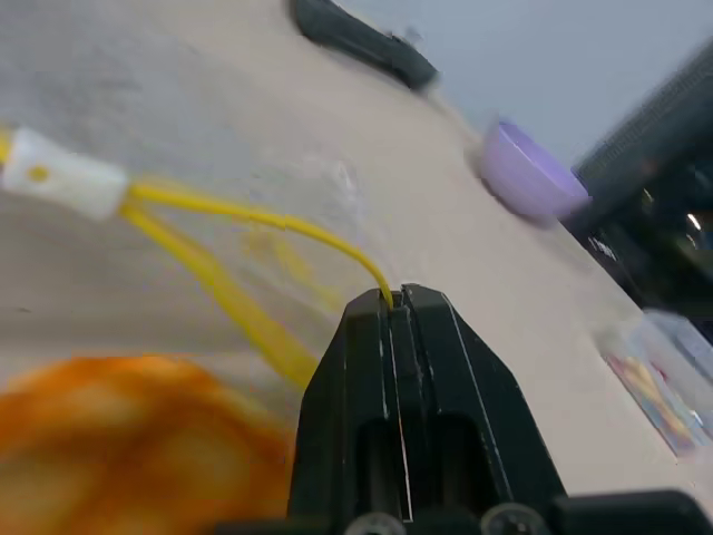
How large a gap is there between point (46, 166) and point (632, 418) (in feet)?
1.17

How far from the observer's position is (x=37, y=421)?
0.268 ft

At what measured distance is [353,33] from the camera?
1.534ft

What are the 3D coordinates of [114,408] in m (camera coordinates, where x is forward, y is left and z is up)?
(0.090, 0.050, -0.030)

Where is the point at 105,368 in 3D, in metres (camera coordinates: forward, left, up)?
(0.097, 0.056, -0.023)

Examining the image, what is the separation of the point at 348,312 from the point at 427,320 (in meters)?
0.02

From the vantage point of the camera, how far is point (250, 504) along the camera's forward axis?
9.0cm

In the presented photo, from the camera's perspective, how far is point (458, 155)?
1.585 ft

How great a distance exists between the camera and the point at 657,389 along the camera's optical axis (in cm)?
35.5

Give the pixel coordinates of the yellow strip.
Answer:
(206,203)

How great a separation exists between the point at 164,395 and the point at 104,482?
22 mm

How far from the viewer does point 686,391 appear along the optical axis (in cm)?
35.3

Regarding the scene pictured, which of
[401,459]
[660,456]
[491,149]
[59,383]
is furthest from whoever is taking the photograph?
[491,149]

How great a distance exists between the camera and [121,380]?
3.79 inches

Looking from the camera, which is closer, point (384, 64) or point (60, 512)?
point (60, 512)

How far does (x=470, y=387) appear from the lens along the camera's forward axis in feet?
0.21

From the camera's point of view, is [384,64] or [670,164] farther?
[670,164]

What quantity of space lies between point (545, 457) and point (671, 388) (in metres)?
0.39
